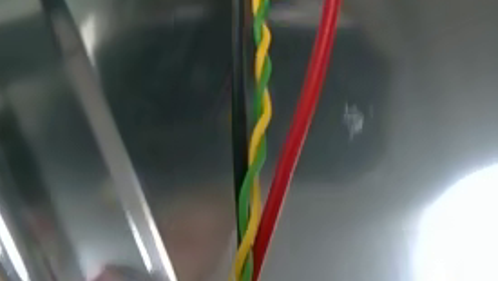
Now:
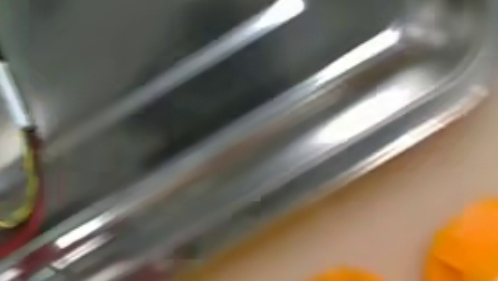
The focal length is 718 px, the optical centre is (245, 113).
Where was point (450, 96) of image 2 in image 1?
out of view
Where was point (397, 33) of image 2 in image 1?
out of view
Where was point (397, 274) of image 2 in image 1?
out of view
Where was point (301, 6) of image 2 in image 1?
out of view
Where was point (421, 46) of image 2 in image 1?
out of view
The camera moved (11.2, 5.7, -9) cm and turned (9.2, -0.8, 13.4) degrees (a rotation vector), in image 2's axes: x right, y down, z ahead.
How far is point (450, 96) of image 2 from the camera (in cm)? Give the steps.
Match in image 1: out of view, so can't triangulate
Depth ≈ 22.6 cm
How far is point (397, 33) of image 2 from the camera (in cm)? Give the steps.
Match in image 1: out of view, so can't triangulate
Depth ≈ 25.0 cm
